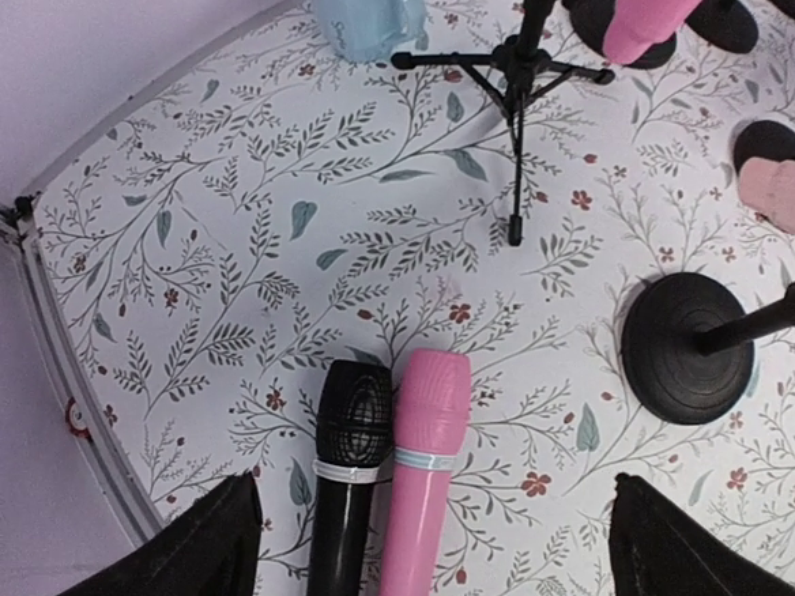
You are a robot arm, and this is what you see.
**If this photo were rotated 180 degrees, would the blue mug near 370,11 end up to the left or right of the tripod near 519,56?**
right

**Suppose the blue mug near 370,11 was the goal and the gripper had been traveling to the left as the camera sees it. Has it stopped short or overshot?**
stopped short

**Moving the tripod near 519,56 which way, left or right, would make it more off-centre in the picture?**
right

